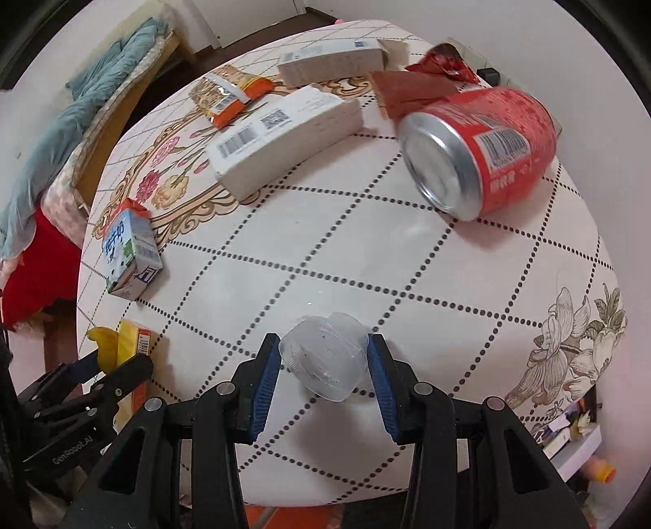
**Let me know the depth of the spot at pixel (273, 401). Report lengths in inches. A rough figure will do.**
5

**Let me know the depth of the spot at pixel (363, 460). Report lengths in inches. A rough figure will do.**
4

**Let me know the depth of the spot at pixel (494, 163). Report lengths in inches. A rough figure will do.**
3

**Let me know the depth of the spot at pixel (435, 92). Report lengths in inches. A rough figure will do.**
5

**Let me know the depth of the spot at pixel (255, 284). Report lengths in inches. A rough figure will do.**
6

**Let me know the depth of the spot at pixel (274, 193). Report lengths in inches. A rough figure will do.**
7

